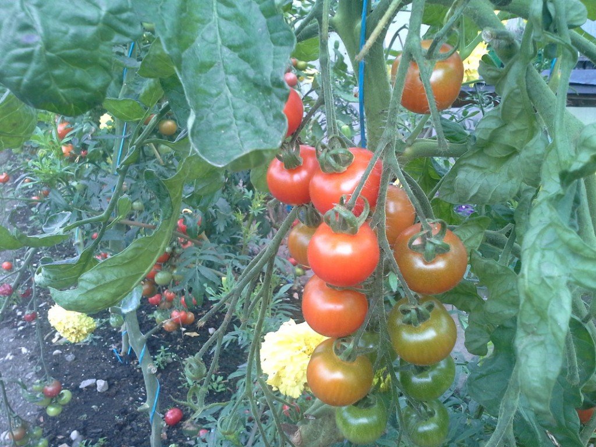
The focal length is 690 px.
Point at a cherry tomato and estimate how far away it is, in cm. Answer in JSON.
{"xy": [343, 255], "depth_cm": 32.7}
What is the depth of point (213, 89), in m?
0.260
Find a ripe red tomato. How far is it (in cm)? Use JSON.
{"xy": [346, 183], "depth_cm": 33.3}
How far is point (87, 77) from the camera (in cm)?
27.1
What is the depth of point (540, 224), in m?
0.268
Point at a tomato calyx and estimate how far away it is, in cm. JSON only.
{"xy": [430, 241], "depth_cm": 34.0}
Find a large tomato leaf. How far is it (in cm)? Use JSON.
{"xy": [128, 259], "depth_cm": 35.6}
